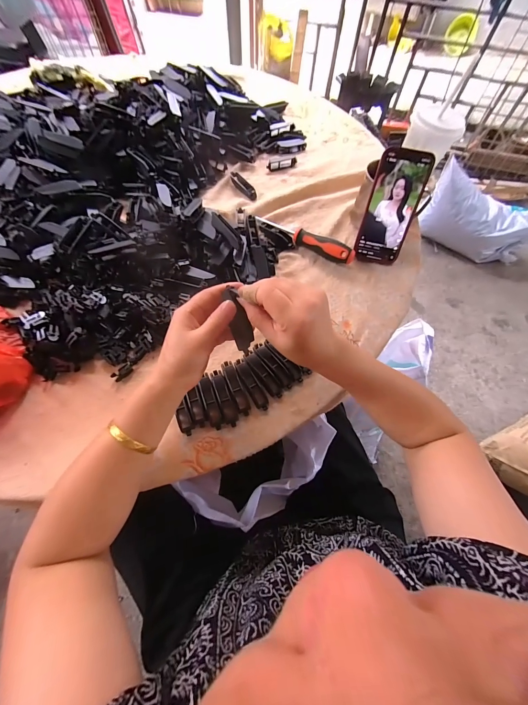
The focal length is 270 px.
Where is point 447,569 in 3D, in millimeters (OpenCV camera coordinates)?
(153, 181, 228)

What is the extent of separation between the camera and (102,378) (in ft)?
1.203

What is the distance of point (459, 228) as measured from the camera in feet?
4.060

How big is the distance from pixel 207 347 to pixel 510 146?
1.916m

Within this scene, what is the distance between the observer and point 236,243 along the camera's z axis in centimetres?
41.8

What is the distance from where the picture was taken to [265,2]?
1369 mm

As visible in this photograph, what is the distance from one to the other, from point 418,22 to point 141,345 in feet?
9.335

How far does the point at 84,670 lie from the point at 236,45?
223.0 cm

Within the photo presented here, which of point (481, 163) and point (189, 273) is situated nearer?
point (189, 273)

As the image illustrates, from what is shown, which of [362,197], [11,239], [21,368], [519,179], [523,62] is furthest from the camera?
[519,179]

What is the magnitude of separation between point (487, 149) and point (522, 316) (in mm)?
895

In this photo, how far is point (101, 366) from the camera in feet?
1.229

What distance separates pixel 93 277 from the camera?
0.401 meters

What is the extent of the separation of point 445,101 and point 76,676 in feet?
7.305

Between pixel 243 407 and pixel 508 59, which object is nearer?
pixel 243 407

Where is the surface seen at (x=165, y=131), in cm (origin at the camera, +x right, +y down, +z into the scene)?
(-18.0, -40.3, 49.9)

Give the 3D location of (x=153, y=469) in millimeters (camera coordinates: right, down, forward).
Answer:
(-128, 135, 315)

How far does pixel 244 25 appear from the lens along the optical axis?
1.372m

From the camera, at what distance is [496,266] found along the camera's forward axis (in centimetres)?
127.5

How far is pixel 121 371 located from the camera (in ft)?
1.193

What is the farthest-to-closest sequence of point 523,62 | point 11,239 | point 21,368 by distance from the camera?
1. point 523,62
2. point 11,239
3. point 21,368

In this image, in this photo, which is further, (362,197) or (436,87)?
(436,87)

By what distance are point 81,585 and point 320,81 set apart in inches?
86.21
